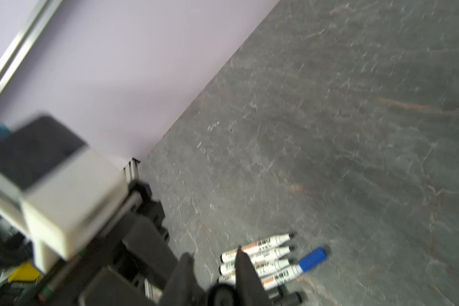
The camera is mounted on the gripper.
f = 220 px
### If the gripper were moved 20 centimetres forward, would its fingertips pass beyond the pen at pixel [271, 254]? Reply YES or NO.
YES

### which side of the image does the blue cap at pixel [310, 261] need to move toward to line up with the gripper?
left

### gripper goes 21 centimetres forward, fingertips past the blue cap at pixel [310, 261]? Reply YES or NO.
YES

### Would you say the gripper sits to the left of the pen at pixel [271, 254]? Reply YES or NO.
YES

